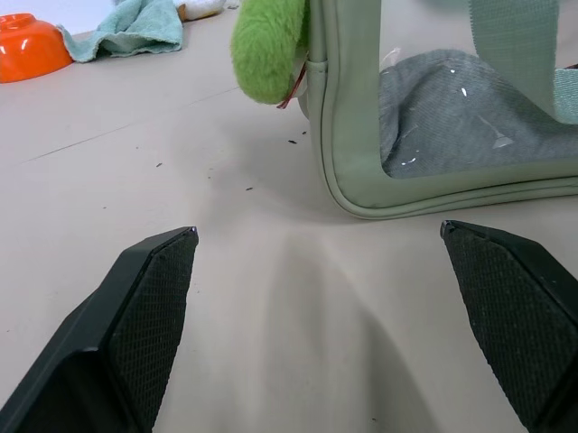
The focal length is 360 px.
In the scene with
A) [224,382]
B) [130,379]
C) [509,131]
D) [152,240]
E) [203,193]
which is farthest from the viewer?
[203,193]

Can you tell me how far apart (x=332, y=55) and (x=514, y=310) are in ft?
0.313

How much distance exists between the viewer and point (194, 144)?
24.1cm

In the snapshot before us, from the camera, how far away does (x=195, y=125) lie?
262 millimetres

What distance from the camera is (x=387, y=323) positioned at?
12.8cm

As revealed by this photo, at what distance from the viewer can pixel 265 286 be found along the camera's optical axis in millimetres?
147

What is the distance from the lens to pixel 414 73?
16.5 cm

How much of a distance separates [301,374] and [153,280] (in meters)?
0.067

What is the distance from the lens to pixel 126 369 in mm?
60

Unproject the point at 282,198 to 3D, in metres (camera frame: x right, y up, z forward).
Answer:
(-0.005, 0.010, 0.189)

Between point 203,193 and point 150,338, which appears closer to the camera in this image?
point 150,338

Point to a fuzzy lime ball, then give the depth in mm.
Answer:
(266, 50), 112 mm

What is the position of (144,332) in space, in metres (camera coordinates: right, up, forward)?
(-0.028, -0.022, 0.066)

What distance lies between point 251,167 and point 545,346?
0.574 ft

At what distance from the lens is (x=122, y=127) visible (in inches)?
10.87

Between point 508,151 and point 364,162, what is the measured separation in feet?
0.199

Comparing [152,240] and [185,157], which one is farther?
[185,157]

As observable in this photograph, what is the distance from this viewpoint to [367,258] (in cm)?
15.2
